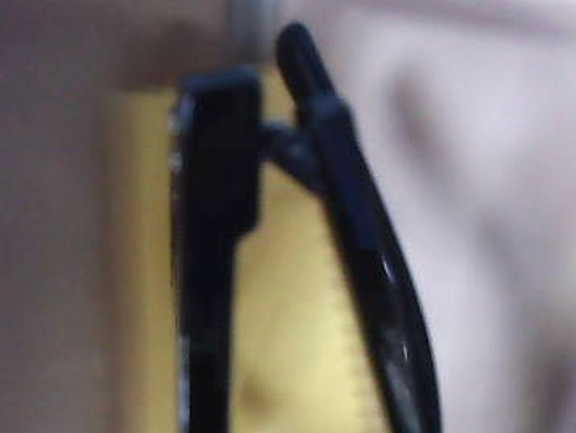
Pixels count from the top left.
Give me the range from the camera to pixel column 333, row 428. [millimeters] Roughly 140 mm from the viewpoint.
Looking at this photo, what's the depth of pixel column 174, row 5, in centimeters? Somewhere near 11.3 cm.
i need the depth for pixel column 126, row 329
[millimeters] About 120 mm.
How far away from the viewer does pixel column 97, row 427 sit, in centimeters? It's 12.0 cm away.
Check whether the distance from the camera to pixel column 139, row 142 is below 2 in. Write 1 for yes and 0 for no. 0
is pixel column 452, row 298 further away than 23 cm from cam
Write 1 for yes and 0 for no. 0
